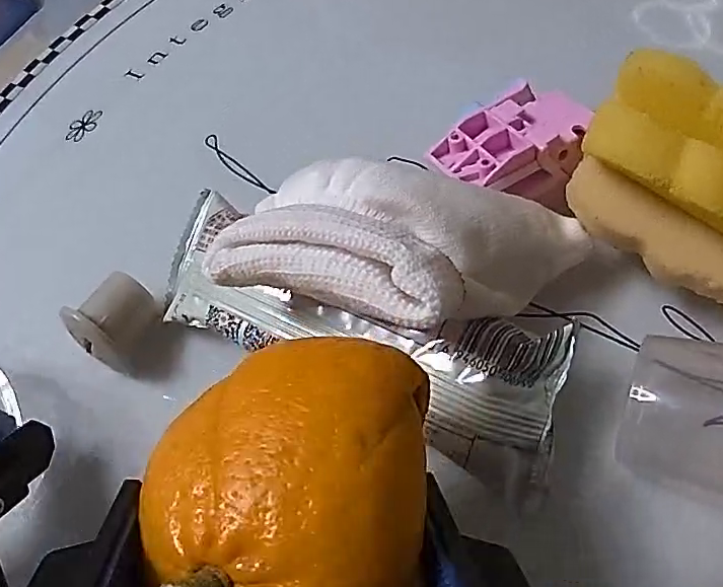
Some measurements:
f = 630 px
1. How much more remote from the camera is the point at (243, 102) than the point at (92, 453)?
~3.0 inches
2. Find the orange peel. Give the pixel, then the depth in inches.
(288, 508), 3.5 inches
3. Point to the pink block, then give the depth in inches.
(511, 143), 6.6 inches
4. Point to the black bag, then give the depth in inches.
not in the image
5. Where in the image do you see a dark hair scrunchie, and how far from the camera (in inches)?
not in view
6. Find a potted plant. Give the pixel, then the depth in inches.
not visible
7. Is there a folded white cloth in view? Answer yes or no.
yes
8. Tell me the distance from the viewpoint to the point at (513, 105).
~6.8 inches
